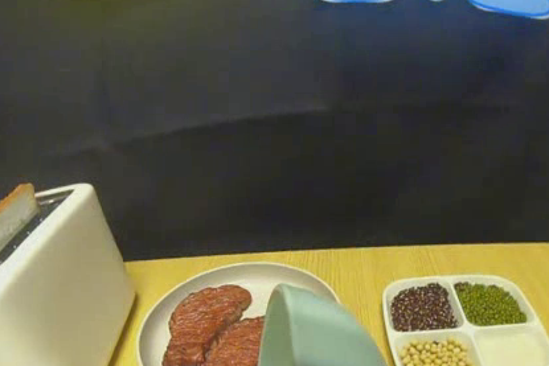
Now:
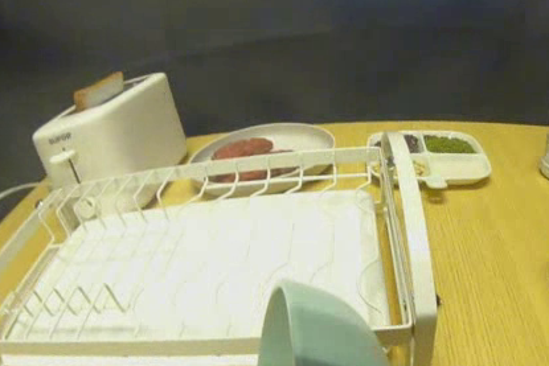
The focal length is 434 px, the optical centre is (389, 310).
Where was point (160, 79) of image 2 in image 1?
[87, 196]
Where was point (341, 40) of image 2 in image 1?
[335, 124]
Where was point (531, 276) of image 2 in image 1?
out of view
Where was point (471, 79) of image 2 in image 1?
[492, 175]
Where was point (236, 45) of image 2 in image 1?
[195, 128]
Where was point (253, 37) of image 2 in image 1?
[218, 118]
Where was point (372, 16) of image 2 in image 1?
[375, 91]
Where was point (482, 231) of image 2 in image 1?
out of view
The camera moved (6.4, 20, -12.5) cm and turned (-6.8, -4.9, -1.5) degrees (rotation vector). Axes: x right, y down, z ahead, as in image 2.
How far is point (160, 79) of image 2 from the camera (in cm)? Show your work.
Match in image 1: (87, 196)
Lens distortion: too large to triangulate
Depth ≈ 45.4 cm
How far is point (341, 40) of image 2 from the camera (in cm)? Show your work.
Match in image 1: (335, 124)
Lens distortion: too large to triangulate
Depth ≈ 62.7 cm
